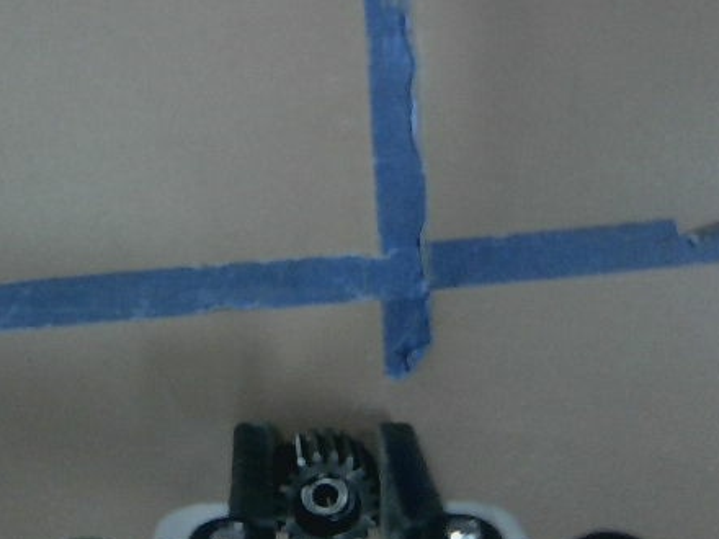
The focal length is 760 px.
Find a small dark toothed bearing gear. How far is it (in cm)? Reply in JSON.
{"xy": [327, 489], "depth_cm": 14.7}
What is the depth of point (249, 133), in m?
0.147
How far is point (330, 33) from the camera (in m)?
0.144
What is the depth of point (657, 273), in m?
0.154
